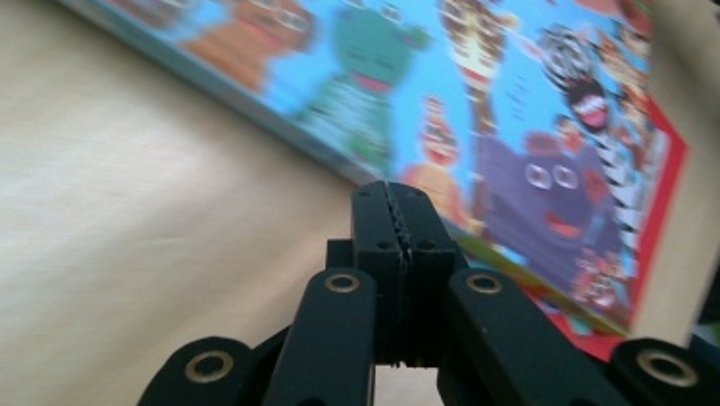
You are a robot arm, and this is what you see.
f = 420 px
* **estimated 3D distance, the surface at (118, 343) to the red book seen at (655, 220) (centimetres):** 23
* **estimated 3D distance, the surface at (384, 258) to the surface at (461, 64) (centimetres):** 10
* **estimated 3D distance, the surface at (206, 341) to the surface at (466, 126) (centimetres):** 11
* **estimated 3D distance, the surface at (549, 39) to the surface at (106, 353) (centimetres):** 20
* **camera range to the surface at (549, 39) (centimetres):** 19
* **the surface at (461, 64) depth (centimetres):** 15
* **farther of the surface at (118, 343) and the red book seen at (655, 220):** red book seen at (655, 220)
